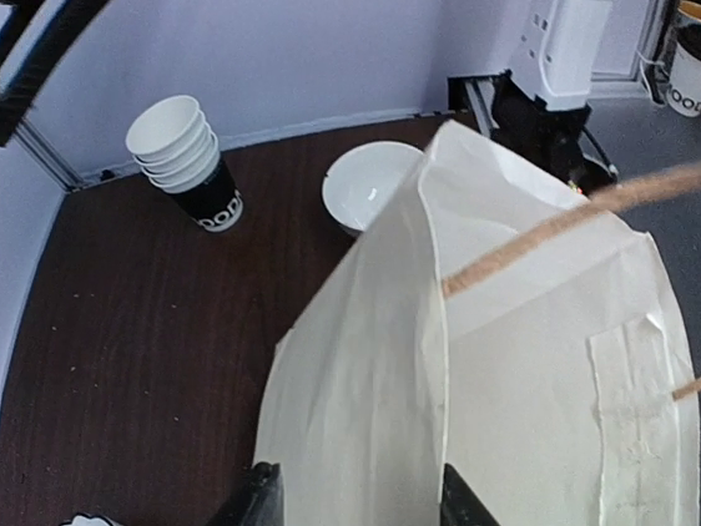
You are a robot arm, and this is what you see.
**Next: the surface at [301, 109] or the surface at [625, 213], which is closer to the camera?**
the surface at [625, 213]

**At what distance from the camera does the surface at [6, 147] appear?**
~53.3cm

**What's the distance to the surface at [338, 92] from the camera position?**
~58.7cm

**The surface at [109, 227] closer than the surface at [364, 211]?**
no

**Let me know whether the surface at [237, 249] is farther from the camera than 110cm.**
no

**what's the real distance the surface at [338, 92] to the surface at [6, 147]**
~57.4cm

